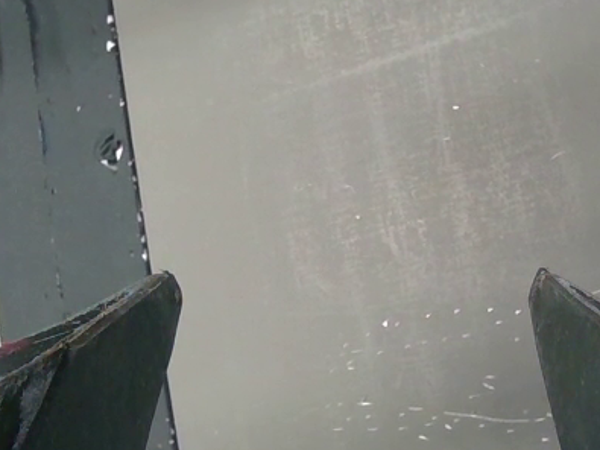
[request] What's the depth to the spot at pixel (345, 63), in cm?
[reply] ~30.9 centimeters
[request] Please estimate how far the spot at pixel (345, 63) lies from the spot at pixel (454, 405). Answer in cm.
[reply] ~18.0 centimeters
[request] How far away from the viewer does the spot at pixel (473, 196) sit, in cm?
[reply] ~27.7 centimeters
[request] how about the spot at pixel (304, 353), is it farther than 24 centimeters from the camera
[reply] yes
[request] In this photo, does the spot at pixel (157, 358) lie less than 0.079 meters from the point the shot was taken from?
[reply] no
